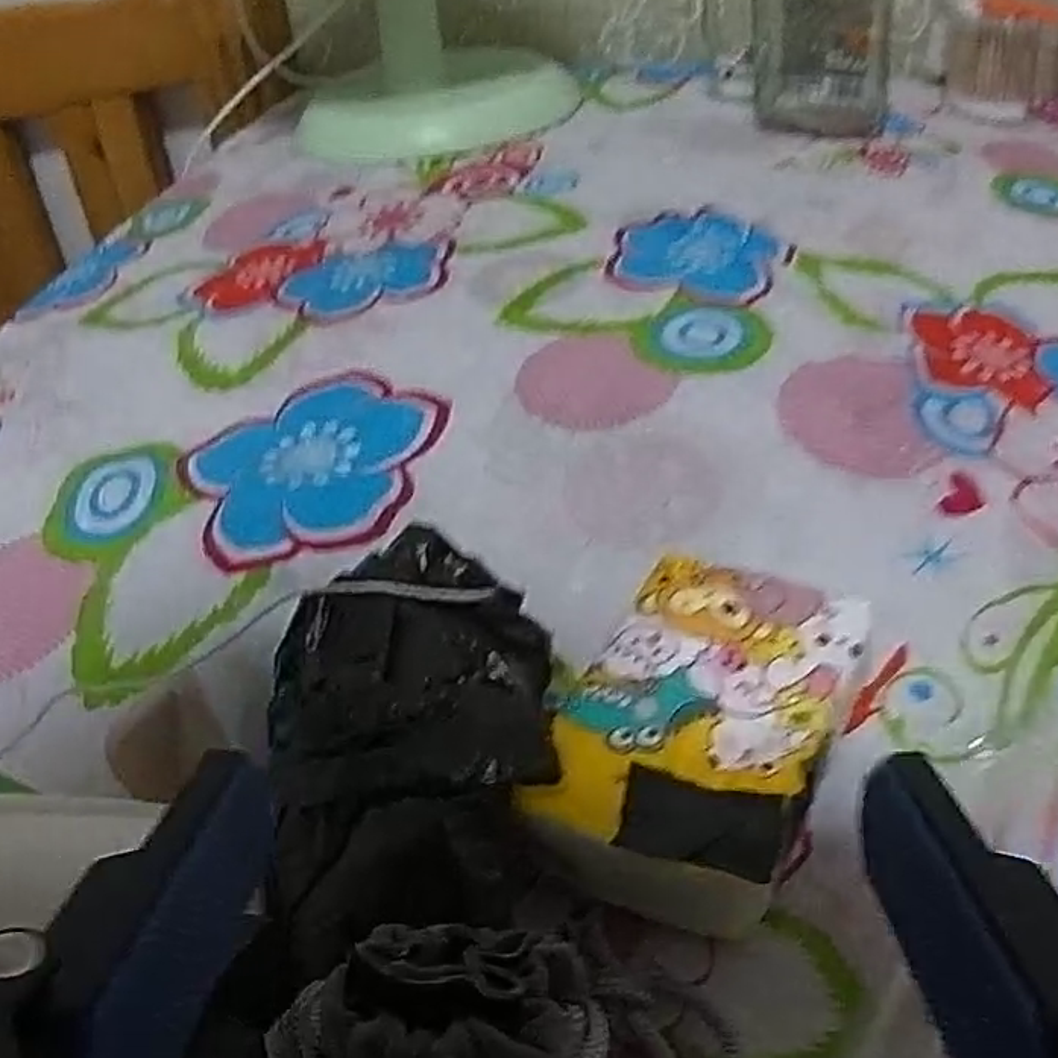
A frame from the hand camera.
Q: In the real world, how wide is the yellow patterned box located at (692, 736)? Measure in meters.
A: 0.051
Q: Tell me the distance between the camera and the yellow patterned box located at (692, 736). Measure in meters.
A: 0.169
